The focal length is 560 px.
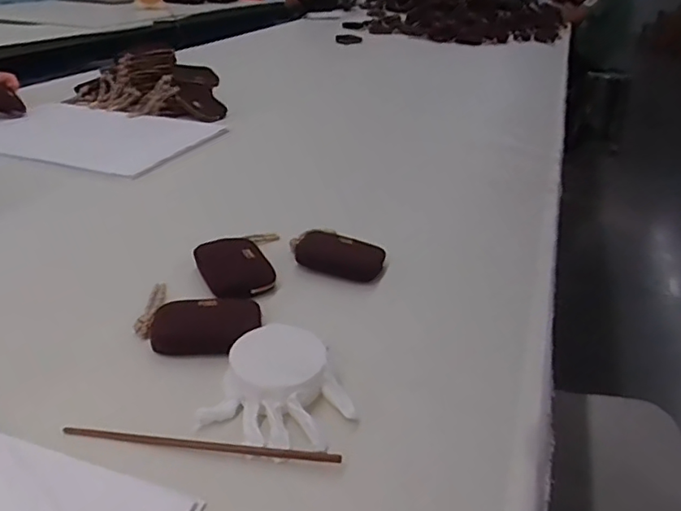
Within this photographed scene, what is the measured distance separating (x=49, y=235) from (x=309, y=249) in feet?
1.35

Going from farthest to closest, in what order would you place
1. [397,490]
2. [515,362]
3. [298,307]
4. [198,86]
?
[198,86] > [298,307] > [515,362] > [397,490]

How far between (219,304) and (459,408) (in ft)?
0.95

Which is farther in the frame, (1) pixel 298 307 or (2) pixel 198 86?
(2) pixel 198 86

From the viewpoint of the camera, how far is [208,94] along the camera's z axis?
1469 mm

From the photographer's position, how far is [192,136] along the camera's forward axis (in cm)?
131.6

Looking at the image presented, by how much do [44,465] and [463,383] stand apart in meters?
0.38

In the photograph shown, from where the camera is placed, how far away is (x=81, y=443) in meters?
0.49

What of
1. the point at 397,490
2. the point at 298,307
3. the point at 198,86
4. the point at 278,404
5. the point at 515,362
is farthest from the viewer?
the point at 198,86

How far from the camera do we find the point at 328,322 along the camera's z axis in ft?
2.26

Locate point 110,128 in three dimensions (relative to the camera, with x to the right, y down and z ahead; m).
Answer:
(-0.546, -0.300, 1.334)

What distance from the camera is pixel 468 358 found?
1.951 ft

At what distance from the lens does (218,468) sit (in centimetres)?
47.3

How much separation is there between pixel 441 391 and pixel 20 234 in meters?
0.68

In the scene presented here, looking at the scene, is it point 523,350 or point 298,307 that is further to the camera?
point 298,307

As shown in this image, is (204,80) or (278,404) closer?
(278,404)

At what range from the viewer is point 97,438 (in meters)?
0.50

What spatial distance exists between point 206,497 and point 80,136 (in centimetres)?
107.6

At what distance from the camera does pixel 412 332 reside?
2.163 feet

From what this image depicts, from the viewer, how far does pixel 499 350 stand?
1.991ft

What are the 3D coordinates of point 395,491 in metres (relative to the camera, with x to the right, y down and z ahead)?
(0.046, 0.197, 0.469)

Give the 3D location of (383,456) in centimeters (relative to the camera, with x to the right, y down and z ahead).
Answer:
(3.8, 17.6, 49.3)

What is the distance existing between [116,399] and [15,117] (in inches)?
41.41
